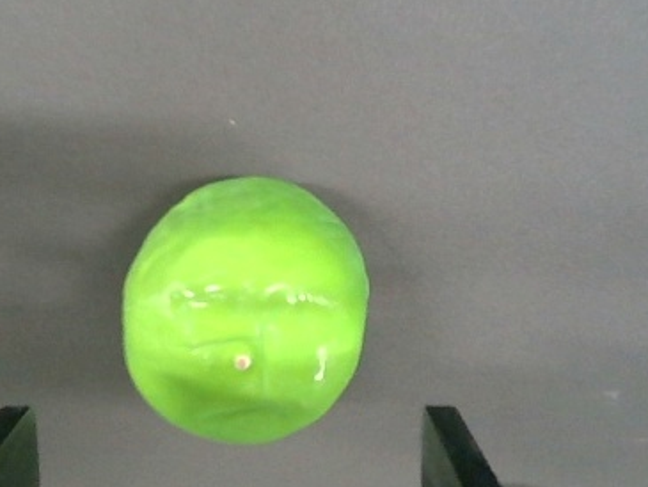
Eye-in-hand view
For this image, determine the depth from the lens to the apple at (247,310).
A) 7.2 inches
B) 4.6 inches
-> A
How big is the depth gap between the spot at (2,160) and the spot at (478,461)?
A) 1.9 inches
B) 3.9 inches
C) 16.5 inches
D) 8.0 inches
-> B
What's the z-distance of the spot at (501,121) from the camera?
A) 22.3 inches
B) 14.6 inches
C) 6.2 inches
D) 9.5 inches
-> D
